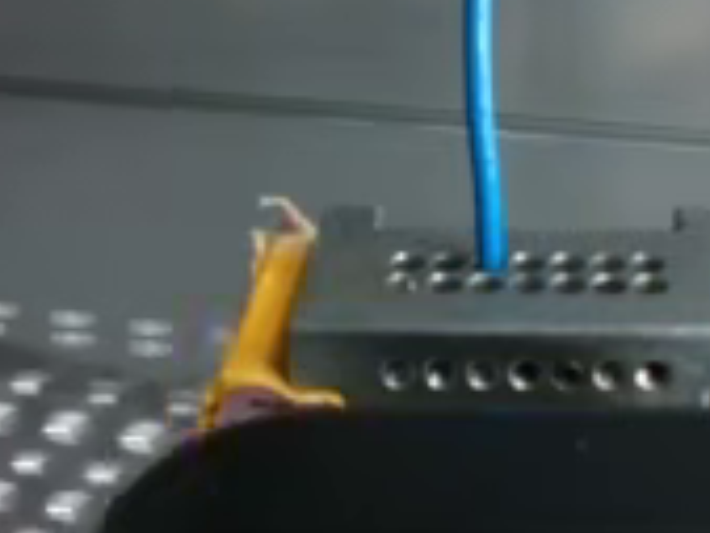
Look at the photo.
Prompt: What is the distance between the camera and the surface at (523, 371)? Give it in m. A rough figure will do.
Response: 0.11 m

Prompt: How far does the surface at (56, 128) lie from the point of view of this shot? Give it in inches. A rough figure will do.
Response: 12 in

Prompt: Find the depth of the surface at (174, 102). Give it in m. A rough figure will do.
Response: 0.28 m

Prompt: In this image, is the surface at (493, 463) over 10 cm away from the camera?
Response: no

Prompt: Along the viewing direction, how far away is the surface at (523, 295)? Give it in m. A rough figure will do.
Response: 0.11 m

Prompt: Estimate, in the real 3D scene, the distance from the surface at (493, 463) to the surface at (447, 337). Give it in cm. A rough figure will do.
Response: 3 cm

